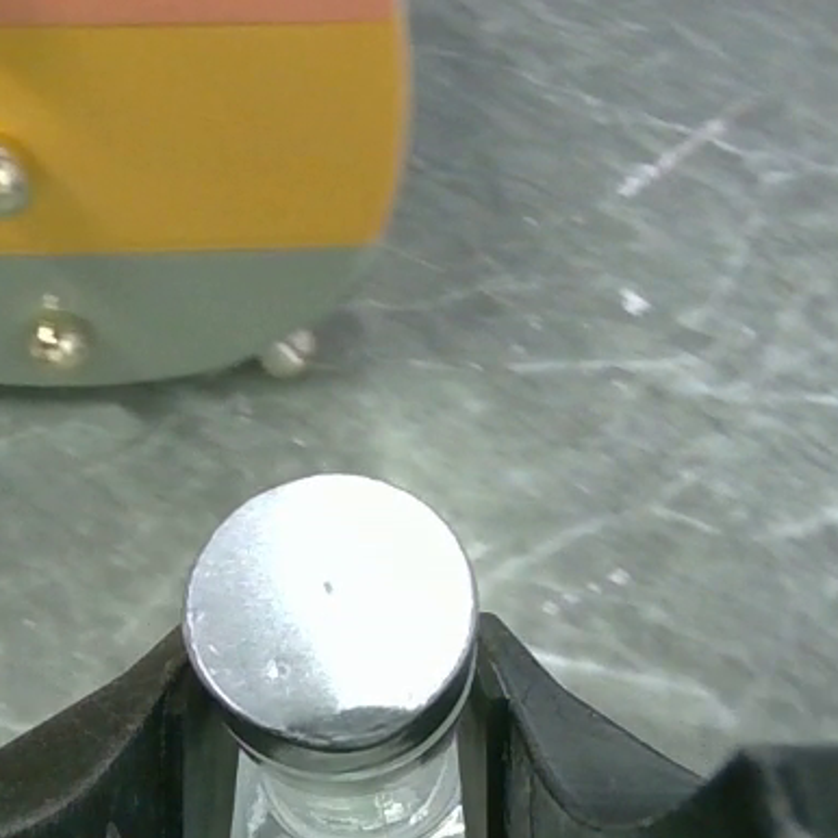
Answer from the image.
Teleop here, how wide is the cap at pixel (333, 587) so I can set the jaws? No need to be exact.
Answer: The width of the cap at pixel (333, 587) is 33 mm.
